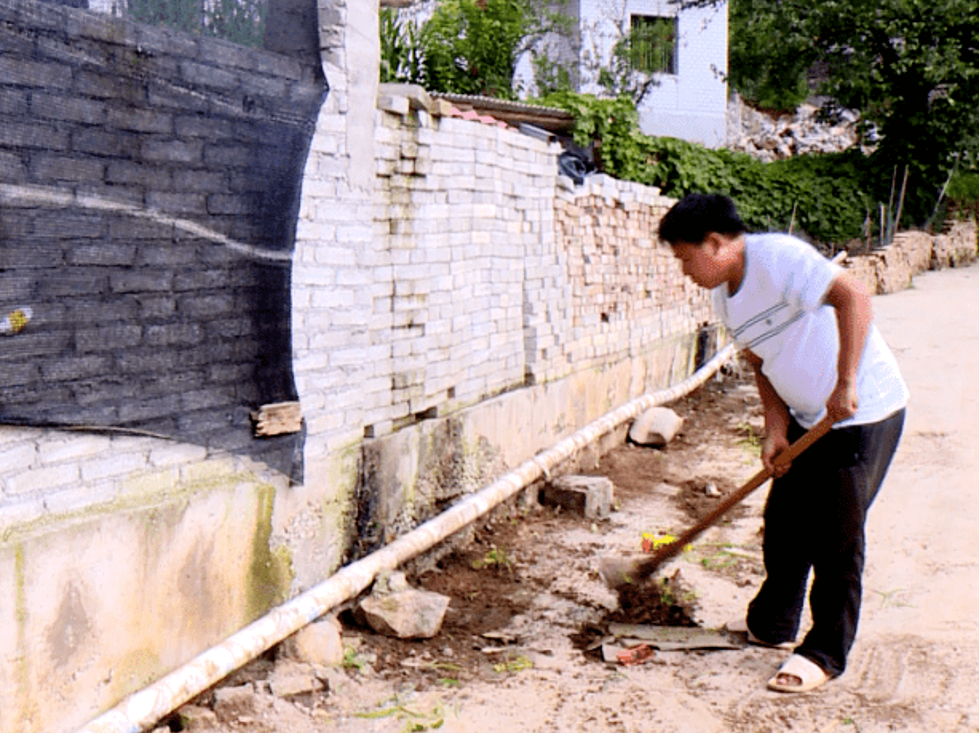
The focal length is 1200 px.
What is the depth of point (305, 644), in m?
4.211
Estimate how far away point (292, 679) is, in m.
4.023
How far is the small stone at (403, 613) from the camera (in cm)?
452.0
